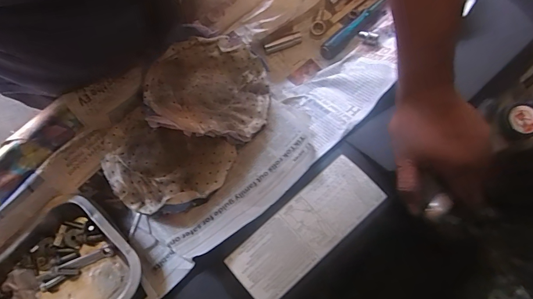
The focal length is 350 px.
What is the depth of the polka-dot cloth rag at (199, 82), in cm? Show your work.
Edge pixels: (143, 90), (270, 90)
Physical span ≈ 17.3 cm
Span in pixels = 270 − 143 = 127 px
Distance = focal length × physical span ÷ span in pixels = 350 × 17.3 ÷ 127 = 47.7 cm
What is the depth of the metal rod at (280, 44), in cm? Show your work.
Edge pixels: (264, 51), (301, 35)
Physical span ≈ 6.5 cm
Span in pixels = √((301 − 264)² + (51 − 35)²) = 40 px
Distance = focal length × physical span ÷ span in pixels = 350 × 6.5 ÷ 40 = 56.9 cm
